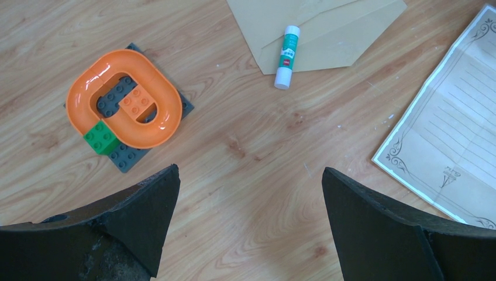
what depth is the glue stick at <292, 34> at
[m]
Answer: 0.330
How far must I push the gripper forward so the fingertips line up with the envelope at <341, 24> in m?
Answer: 0.265
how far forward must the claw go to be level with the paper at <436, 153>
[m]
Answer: 0.115
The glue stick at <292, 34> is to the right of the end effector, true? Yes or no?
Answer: yes
